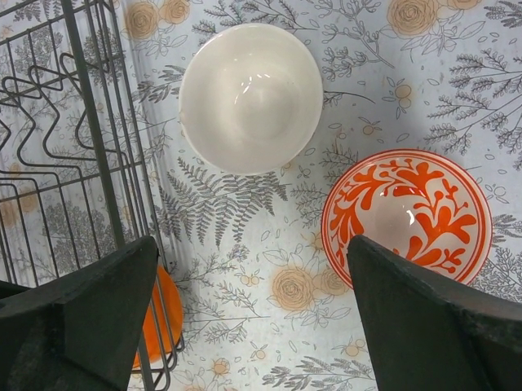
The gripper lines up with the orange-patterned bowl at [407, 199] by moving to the right.
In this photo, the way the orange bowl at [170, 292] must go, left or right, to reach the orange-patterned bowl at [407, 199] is right.
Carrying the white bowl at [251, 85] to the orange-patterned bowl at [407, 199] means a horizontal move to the right in the frame.
